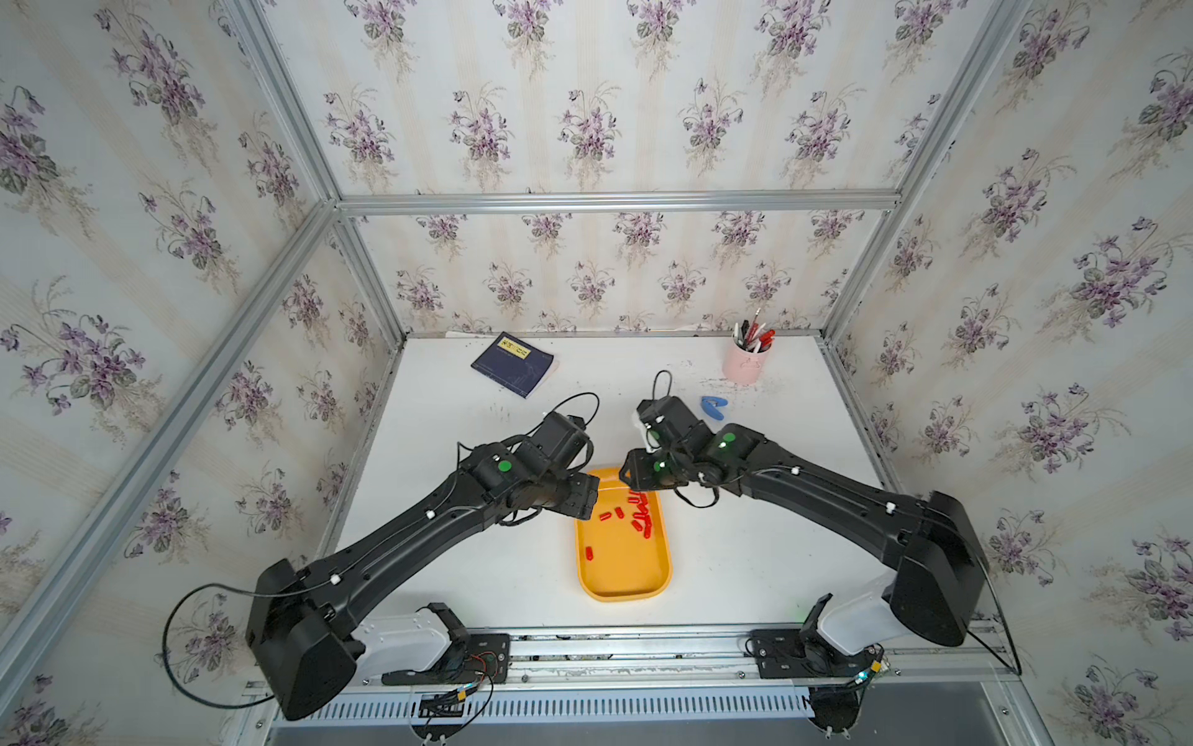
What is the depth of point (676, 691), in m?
0.72
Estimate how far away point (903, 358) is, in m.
1.01
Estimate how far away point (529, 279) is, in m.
1.15
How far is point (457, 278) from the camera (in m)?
1.14
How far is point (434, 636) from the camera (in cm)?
60.8
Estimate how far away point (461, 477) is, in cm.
51.2
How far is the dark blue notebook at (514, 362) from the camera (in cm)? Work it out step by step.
Opposite edges: (501, 384), (526, 341)
Real span ~ 12.8 cm
Span in pixels = sqrt((526 - 501)**2 + (384 - 341)**2) = 50 px
Focal length ~ 450 px
Depth = focal length * real span / span in pixels = 450 * 12.8 / 50 = 115.2 cm
